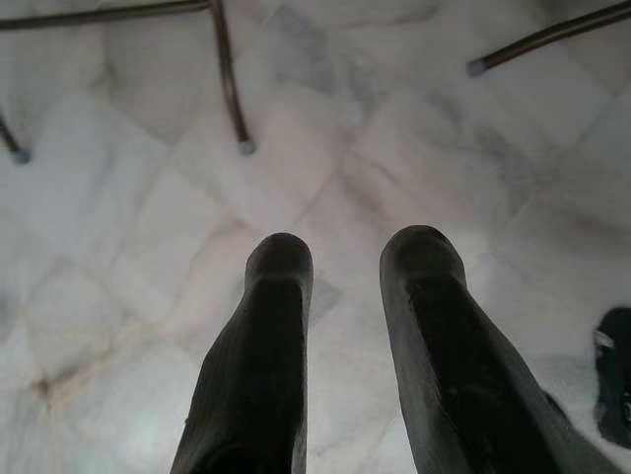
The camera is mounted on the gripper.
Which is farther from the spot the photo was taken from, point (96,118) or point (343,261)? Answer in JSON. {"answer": "point (96,118)"}
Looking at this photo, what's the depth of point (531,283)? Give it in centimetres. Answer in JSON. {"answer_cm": 59.6}
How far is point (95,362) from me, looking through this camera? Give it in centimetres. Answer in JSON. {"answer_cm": 70.3}
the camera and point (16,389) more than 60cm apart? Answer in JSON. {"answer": true}
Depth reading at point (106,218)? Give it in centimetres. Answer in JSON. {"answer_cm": 72.2}
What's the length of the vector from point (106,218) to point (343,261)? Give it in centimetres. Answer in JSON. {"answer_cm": 43.0}
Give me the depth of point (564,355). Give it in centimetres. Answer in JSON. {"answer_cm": 58.5}
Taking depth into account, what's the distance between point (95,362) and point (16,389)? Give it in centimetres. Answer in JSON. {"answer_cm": 16.6}
